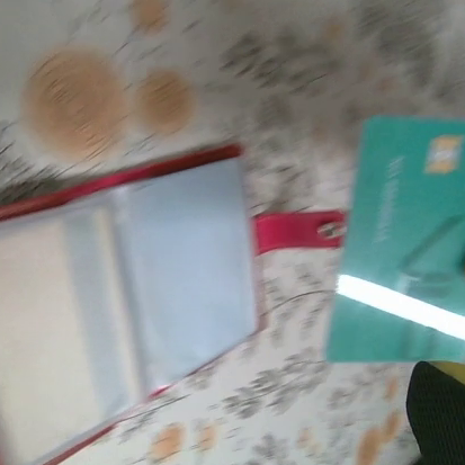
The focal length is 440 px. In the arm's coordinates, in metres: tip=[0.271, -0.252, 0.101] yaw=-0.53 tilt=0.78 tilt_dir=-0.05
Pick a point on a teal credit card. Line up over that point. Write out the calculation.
Teal credit card: at (436, 184)
Spot straight below the gripper: (42, 303)
Offset right in the picture ≈ 0.092 m
Offset up in the picture ≈ 0.041 m
Picture right, in the arm's axes = (cos(yaw), sin(yaw)) = (cos(-0.53), sin(-0.53)) = (0.863, -0.506)
Picture up, in the arm's axes = (-sin(yaw), cos(yaw)) = (0.506, 0.863)
Move = offset right * picture right + offset up * picture up = 0.092 * (0.863, -0.506) + 0.041 * (0.506, 0.863) = (0.100, -0.011) m
New position = tip + move = (0.271, -0.252) + (0.100, -0.011) = (0.371, -0.263) m
Distance to move = sqrt(0.100^2 + (-0.011)^2) = 0.101 m
Lined up before the move (within 0.02 m)? 0.101 >= 0.02, so no
